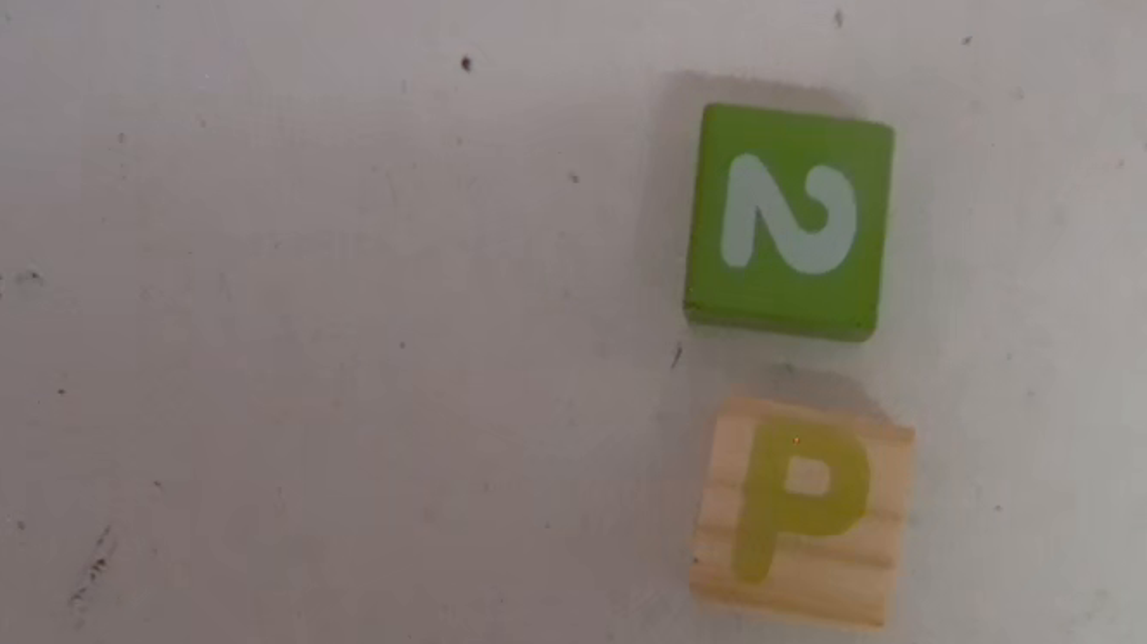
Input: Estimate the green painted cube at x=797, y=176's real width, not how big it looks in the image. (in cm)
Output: The green painted cube at x=797, y=176: about 2.9cm.
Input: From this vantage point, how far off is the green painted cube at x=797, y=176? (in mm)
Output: It's 174mm away.
